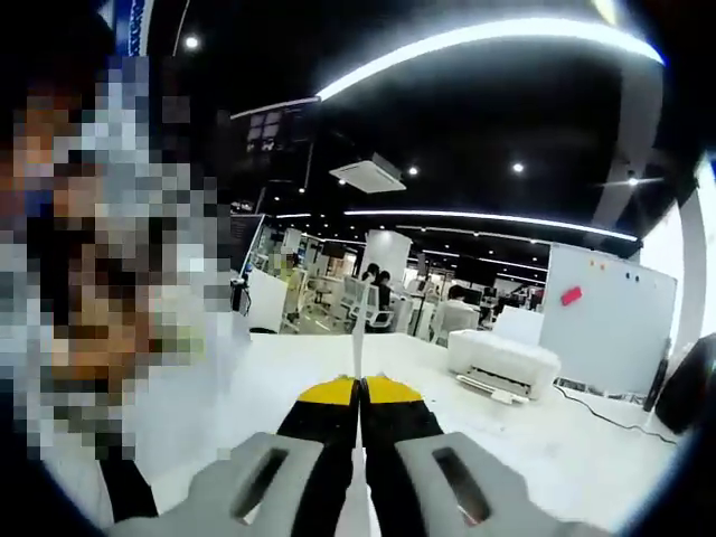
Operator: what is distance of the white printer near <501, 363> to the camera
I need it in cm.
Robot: 63.2 cm
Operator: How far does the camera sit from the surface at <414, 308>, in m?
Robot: 3.946 m
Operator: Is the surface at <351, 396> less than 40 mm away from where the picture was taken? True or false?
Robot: false
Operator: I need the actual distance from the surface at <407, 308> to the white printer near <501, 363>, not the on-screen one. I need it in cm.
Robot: 313.5 cm
